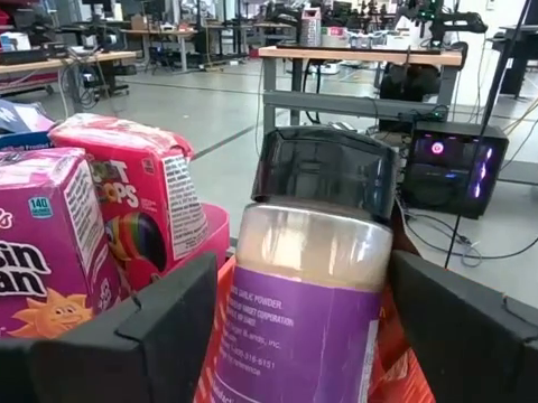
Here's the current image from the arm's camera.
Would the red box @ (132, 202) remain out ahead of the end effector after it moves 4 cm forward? yep
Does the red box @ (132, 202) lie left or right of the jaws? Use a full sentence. Relative to the gripper, the red box @ (132, 202) is on the left.
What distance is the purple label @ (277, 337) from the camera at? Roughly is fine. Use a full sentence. Along the camera's viewing axis, the purple label @ (277, 337) is 9 cm out.
